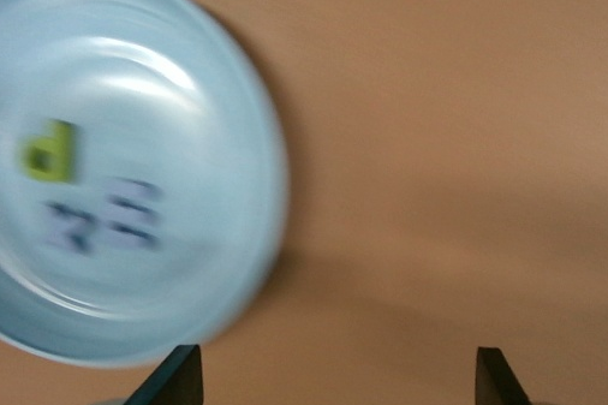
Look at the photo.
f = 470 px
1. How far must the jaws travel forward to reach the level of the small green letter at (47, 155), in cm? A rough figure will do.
8 centimetres
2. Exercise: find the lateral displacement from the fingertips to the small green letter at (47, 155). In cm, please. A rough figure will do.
left: 16 centimetres
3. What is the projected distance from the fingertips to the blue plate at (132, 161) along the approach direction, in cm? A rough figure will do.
9 centimetres
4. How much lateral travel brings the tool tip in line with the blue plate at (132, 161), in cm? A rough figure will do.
left: 11 centimetres
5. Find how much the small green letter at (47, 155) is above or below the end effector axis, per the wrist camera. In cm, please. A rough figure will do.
up: 8 centimetres
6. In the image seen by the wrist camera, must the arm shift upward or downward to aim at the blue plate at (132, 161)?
up
